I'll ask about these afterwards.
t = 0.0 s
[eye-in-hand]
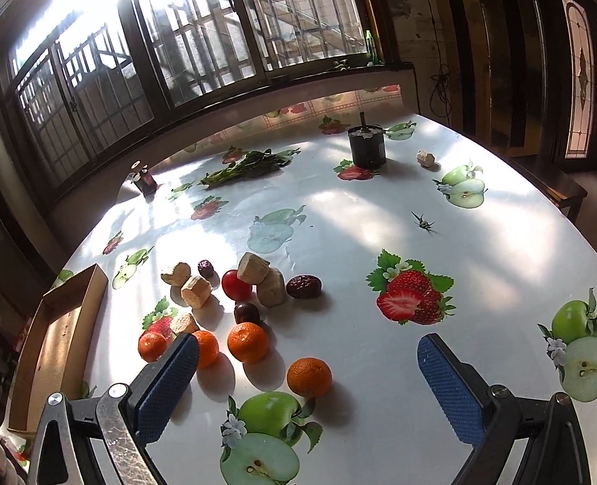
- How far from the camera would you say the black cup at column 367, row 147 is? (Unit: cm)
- approx. 38.5 cm
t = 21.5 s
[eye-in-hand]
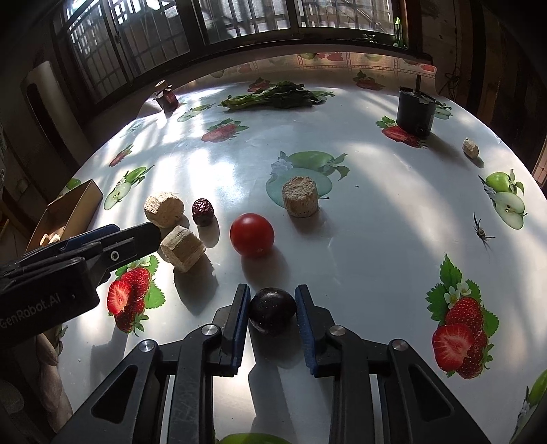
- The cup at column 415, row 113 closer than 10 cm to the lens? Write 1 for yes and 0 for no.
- 0
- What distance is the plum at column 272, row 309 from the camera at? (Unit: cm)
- approx. 10.5 cm
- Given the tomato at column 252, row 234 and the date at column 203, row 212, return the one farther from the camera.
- the date
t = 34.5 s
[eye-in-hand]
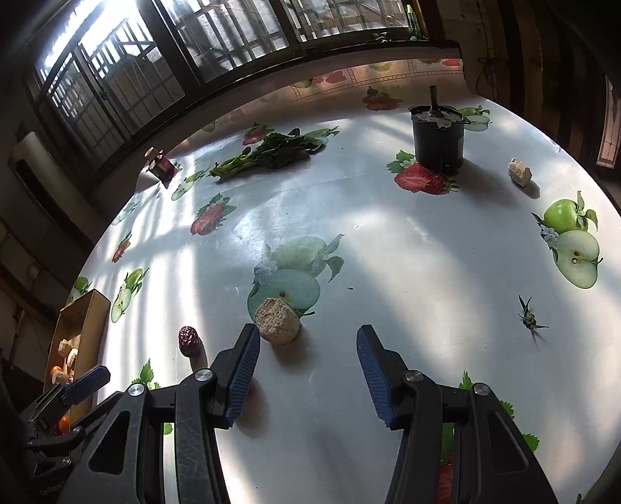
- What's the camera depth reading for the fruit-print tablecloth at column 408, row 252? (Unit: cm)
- approx. 16.9 cm
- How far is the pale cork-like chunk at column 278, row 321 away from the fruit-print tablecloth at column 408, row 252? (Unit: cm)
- approx. 10.7 cm
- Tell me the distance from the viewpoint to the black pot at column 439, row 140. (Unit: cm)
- approx. 18.2 cm
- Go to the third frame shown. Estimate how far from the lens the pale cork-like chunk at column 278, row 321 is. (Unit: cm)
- approx. 14.8 cm
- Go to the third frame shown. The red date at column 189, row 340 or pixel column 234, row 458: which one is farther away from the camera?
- the red date at column 189, row 340
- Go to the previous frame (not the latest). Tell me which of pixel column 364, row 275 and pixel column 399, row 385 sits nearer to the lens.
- pixel column 399, row 385
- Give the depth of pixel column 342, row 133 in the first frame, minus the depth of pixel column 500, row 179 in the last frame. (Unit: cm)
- 40.1 cm
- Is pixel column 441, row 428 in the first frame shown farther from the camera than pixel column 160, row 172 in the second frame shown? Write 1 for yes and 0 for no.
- 0
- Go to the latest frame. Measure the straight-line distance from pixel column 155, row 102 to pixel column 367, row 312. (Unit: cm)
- approx. 178.8 cm
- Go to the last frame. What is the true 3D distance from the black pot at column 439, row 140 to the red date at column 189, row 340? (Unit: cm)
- approx. 28.9 cm
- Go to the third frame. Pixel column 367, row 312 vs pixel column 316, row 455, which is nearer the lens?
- pixel column 316, row 455
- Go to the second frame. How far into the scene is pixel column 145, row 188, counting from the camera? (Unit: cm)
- approx. 23.7 cm
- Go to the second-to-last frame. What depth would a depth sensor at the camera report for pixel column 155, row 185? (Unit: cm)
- approx. 23.4 cm
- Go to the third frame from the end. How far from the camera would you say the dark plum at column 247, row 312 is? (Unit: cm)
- approx. 21.9 cm
